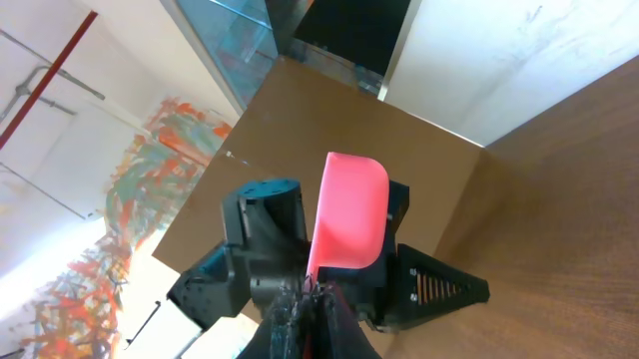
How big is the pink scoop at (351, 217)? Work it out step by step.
Actual size ≈ 3.9 cm
Endpoints: (343, 267), (361, 157)
Size in the image = √((361 − 343)² + (267 − 157)²) = 111 px
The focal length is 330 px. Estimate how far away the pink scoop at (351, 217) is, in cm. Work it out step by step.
Depth = focal length × actual size ÷ size in the image = 330 × 3.9 ÷ 111 = 11.6 cm
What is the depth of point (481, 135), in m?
0.98
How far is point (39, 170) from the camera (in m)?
2.35
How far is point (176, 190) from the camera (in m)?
2.54
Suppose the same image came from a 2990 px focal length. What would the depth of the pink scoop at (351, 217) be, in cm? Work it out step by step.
Depth = focal length × actual size ÷ size in the image = 2990 × 3.9 ÷ 111 = 105.1 cm
